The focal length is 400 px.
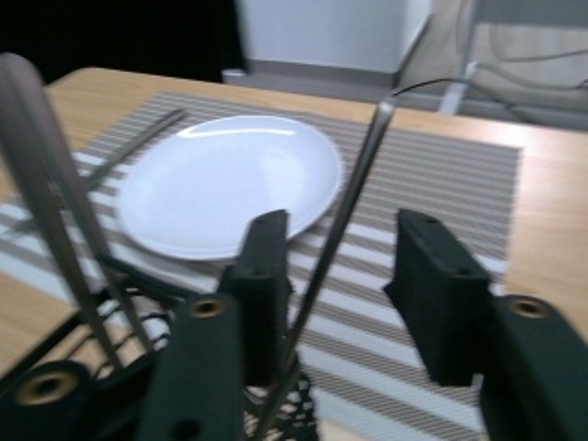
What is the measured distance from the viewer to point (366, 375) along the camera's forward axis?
0.235 m

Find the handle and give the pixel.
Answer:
(361, 173)

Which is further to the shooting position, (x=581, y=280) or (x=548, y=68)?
(x=548, y=68)

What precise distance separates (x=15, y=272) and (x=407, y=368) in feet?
1.016

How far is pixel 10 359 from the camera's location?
0.270m

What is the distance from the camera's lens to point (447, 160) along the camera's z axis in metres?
0.375

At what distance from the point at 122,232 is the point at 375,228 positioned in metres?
0.216

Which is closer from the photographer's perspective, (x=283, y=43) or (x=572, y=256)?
(x=572, y=256)

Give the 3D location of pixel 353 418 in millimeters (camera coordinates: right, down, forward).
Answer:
(33, 110, 220)

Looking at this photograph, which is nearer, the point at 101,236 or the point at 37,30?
the point at 101,236

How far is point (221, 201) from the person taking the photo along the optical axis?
361 millimetres

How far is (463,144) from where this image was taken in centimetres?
39.1

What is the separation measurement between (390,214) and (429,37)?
2122 millimetres

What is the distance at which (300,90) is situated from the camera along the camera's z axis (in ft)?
6.121

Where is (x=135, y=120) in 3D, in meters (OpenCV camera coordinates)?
(-0.195, -0.123, 0.495)

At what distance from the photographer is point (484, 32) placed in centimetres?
208.9

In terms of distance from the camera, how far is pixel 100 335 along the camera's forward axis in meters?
0.138

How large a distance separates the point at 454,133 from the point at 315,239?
0.204 meters
